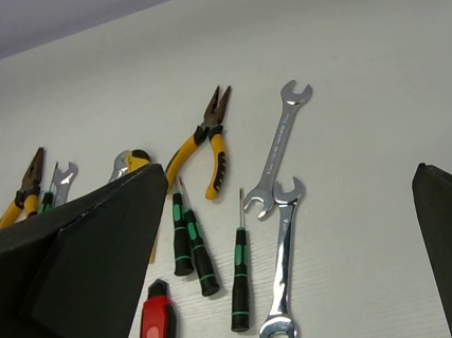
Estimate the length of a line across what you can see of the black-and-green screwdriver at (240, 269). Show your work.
Physical size: about 14.3 cm
Opposite edges: (240, 189), (240, 331)
Apparent size = 331 - 189 = 142 px
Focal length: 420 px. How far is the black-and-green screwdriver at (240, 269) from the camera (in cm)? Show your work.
Distance = focal length * physical size / apparent size = 420 * 14.3 / 142 = 42.3 cm
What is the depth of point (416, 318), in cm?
34.9
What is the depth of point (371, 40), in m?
0.539
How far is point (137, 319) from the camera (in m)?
0.409
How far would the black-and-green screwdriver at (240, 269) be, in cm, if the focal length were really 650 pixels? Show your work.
Distance = focal length * physical size / apparent size = 650 * 14.3 / 142 = 65.5 cm
